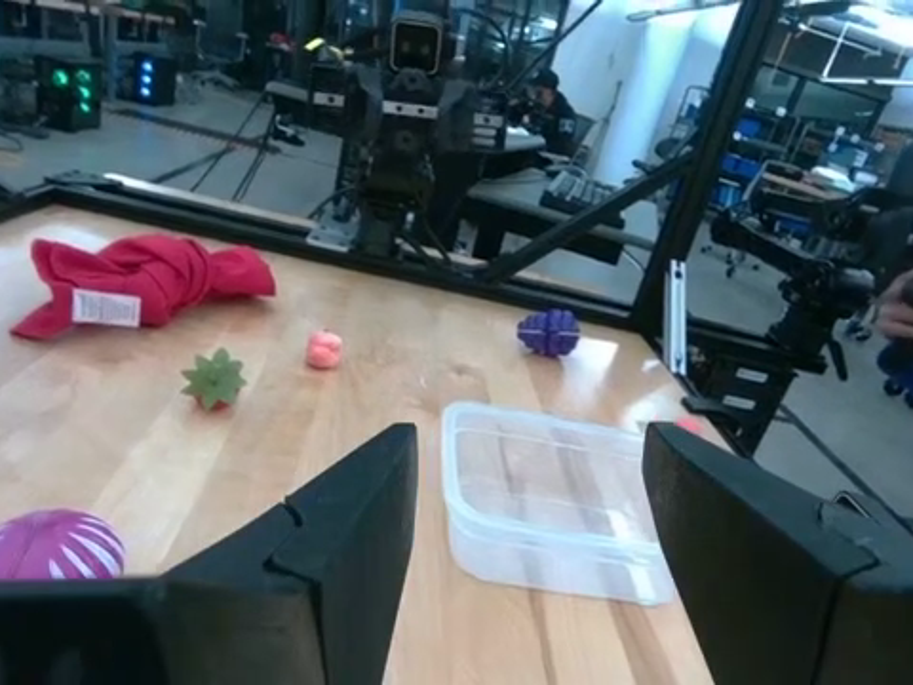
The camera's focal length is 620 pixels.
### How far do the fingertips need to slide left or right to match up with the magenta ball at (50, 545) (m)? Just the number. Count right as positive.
-0.179

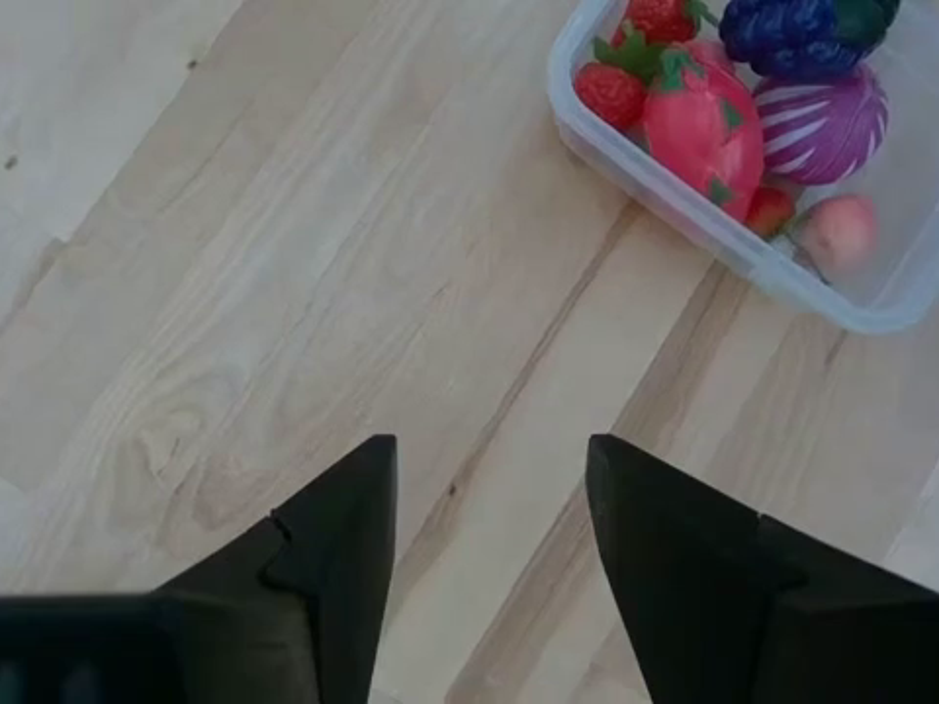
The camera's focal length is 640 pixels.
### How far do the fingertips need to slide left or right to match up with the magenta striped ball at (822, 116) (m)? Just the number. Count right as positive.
0.138

